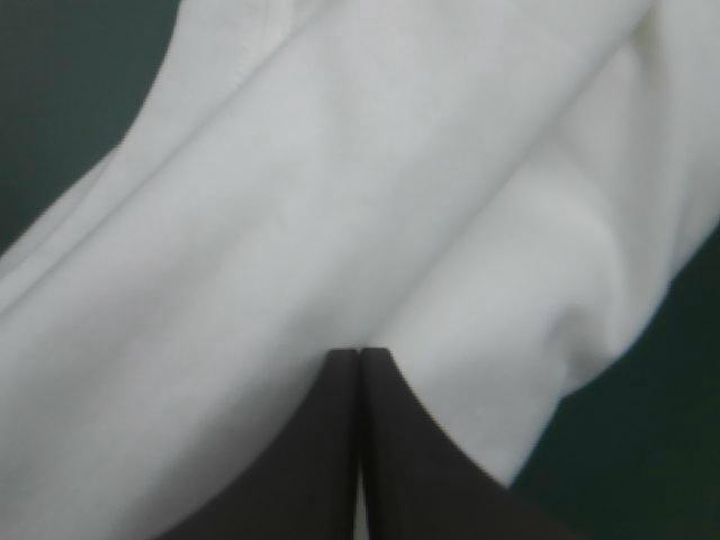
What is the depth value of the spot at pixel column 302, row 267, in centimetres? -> 12.8 cm.
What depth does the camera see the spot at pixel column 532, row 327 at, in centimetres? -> 15.0 cm.
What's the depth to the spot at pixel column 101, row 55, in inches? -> 5.3 in.
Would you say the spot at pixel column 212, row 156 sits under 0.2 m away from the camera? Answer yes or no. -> Yes.
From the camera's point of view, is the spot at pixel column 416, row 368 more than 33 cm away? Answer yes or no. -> No.
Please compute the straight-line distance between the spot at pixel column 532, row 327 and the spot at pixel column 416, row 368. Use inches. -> 1.4 in.
